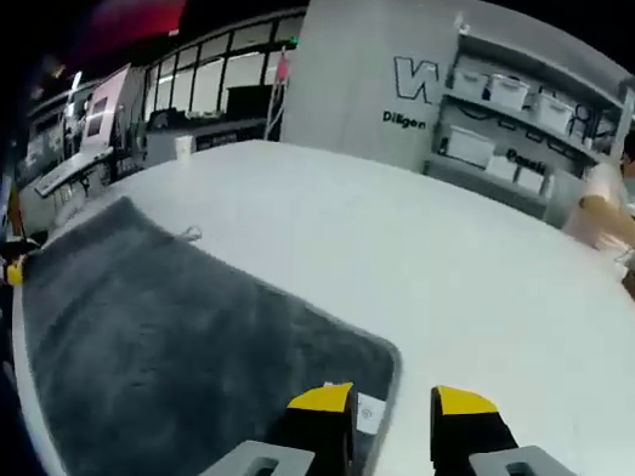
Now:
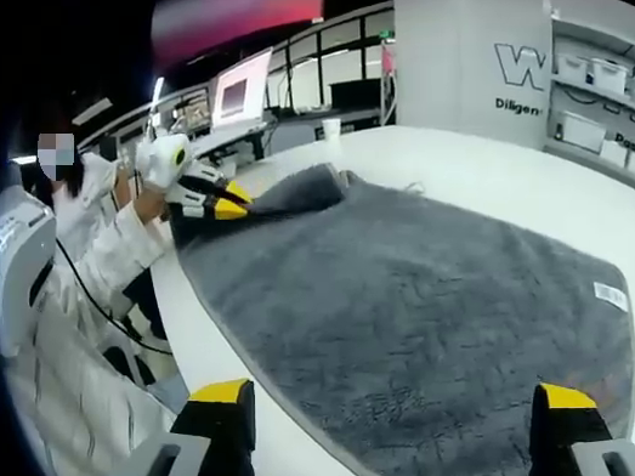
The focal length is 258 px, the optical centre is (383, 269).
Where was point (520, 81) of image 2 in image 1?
[412, 95]
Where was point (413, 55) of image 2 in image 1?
[310, 63]
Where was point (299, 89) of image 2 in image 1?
[199, 91]
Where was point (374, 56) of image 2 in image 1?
[275, 62]
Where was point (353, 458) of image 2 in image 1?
out of view
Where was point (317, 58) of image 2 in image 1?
[224, 60]
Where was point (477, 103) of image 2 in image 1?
[364, 116]
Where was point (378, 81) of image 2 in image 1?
[270, 89]
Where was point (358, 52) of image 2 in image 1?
[262, 57]
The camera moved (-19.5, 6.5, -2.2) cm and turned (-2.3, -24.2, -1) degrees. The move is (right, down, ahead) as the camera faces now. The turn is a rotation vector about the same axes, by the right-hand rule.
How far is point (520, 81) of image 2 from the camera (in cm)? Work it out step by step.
In image 1: (412, 95)
Lens distortion: too large to triangulate
Depth ~ 176.7 cm
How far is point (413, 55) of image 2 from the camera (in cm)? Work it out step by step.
In image 1: (310, 63)
Lens distortion: too large to triangulate
Depth ~ 213.5 cm
